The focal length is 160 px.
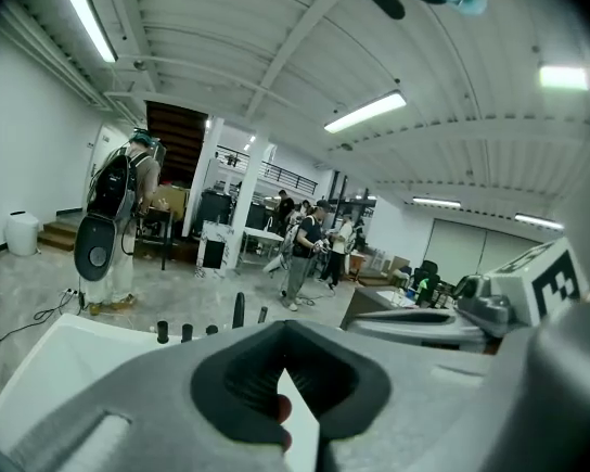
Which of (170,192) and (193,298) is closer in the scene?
(193,298)

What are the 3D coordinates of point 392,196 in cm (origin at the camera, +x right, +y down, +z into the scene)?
(325.1, -133.1, 506.4)

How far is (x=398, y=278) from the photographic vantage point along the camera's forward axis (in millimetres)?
4622

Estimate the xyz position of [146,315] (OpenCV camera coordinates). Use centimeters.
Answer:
(-142.9, 75.5, 113.5)

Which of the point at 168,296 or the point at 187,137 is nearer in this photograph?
the point at 168,296

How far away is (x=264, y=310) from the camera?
64.6 cm

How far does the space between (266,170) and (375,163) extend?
628.0cm

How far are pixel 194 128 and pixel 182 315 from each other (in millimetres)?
3571

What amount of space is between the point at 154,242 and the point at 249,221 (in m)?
1.787

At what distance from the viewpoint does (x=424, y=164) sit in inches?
103.42

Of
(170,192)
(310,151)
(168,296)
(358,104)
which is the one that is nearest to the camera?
(168,296)

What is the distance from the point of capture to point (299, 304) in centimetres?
238.6

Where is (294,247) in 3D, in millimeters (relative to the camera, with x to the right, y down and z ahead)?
(-6, 144, 1976)

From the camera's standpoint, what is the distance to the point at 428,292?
96.45 inches

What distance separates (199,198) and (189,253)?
3.951 ft

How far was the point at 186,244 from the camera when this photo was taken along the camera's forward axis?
8.208 feet

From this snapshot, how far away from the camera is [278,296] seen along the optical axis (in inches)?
95.52

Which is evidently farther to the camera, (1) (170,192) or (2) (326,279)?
(2) (326,279)

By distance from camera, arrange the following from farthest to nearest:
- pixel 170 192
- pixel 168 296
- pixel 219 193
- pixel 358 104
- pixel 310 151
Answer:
pixel 310 151 → pixel 219 193 → pixel 170 192 → pixel 358 104 → pixel 168 296

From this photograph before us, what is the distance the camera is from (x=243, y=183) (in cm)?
273.7

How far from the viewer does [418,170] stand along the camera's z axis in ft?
9.729

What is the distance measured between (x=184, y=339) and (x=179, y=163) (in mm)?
4474

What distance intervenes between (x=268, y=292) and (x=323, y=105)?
2962 mm
